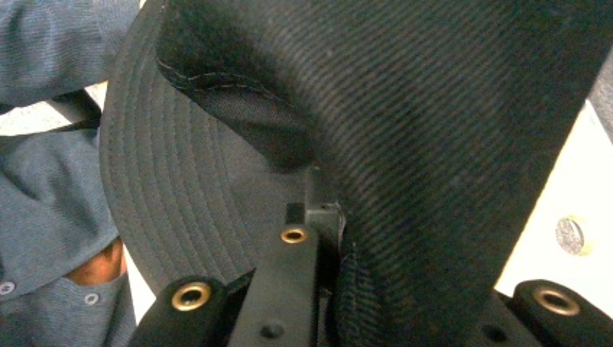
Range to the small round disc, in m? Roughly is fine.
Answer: 0.37
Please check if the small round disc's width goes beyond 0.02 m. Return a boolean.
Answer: true
